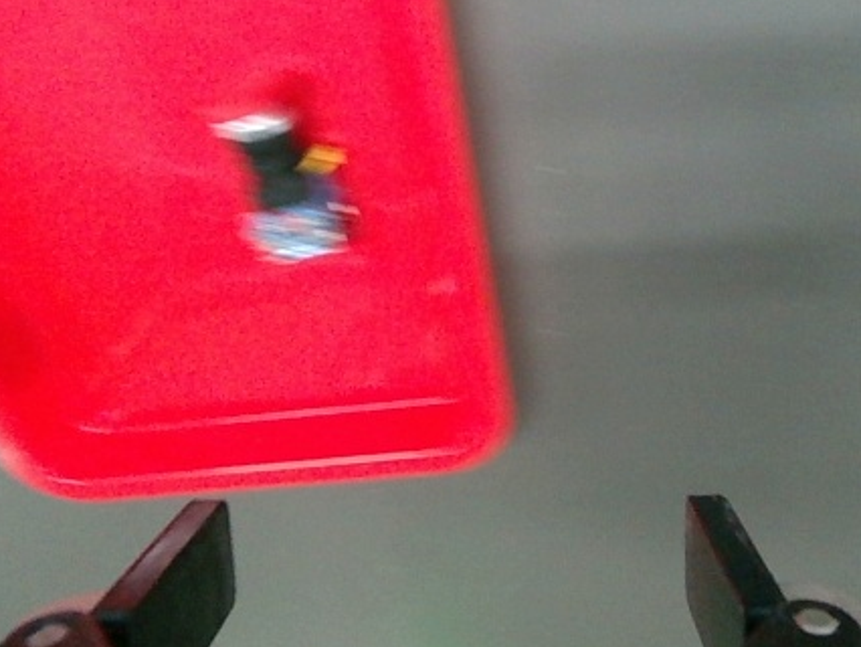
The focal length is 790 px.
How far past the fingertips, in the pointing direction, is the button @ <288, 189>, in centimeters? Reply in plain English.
The axial distance from the jaws to the button @ <288, 189> is 17.9 cm.
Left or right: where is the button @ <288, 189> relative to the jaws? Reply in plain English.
With the gripper as reference, the button @ <288, 189> sits to the left.
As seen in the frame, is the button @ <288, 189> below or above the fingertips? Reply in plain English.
The button @ <288, 189> appears above the fingertips in the frame.
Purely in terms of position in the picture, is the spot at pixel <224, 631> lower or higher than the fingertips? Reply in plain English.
The spot at pixel <224, 631> is lower in the picture.
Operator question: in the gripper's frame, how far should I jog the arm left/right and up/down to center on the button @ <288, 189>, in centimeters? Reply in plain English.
To center the button @ <288, 189> on the tool axis, the gripper moves 8.6 cm to the left and 7.4 cm up.
